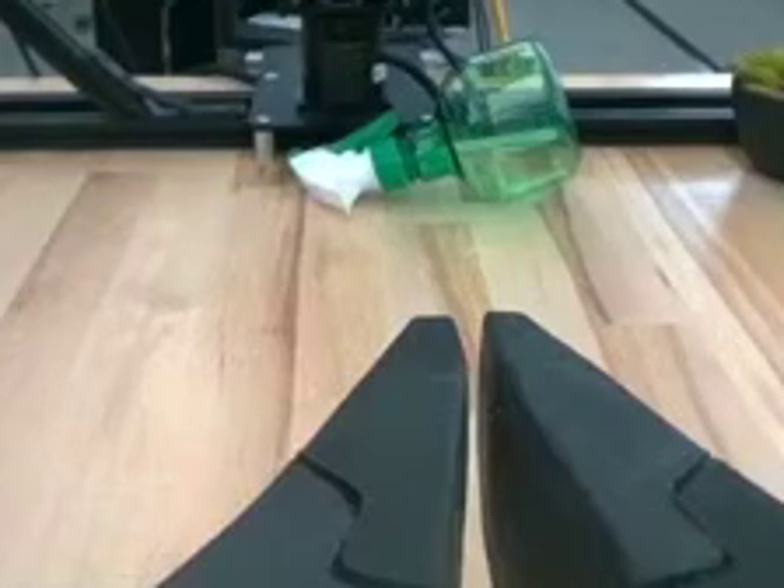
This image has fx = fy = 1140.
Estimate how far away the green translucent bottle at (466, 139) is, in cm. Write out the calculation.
Real size: about 12.0 cm
Edge pixels: (377, 169), (566, 106)
Size in the image = sqrt((566 - 377)^2 + (169 - 106)^2) = 199 px
Depth = focal length * real size / size in the image = 1140 * 12.0 / 199 = 68.7 cm
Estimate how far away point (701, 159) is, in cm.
74.4
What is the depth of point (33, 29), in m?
0.733
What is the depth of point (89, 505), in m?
0.398
